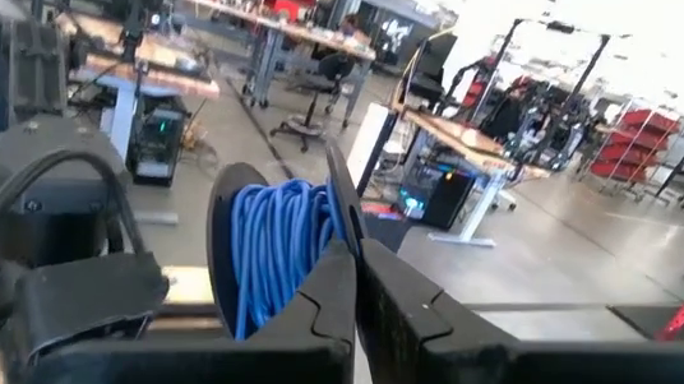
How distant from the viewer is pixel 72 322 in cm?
16.4

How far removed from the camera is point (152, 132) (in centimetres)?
241.6

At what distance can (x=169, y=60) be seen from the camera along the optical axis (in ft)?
6.598

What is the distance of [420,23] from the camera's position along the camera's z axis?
16.606 ft

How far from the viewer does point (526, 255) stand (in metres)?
3.697

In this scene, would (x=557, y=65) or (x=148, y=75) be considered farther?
(x=557, y=65)

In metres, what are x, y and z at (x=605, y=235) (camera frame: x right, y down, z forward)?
(3.071, 0.507, 4.960)

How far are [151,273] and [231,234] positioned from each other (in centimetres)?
9.6

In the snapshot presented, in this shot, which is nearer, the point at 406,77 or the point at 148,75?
the point at 148,75

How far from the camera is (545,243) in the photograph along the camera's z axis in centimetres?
413.7

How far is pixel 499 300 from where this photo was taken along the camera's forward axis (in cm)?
283.7

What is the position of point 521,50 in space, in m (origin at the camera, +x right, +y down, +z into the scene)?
(1.597, -1.270, 3.740)

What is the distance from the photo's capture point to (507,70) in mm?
3796

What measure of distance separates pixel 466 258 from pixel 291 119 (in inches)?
98.84

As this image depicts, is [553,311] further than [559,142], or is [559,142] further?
[559,142]

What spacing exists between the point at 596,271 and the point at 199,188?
359.0cm

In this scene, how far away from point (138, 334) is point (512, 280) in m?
3.350
